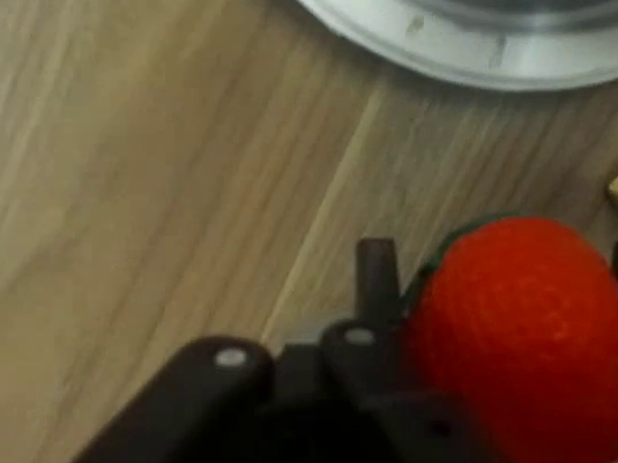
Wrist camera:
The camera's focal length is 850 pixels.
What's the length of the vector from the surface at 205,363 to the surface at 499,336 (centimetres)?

approx. 4.9 centimetres

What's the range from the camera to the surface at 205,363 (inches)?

approx. 4.6 inches

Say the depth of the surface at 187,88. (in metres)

approx. 0.237 metres

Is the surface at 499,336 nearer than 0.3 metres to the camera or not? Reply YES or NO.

YES

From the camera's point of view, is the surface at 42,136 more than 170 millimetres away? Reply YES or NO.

YES

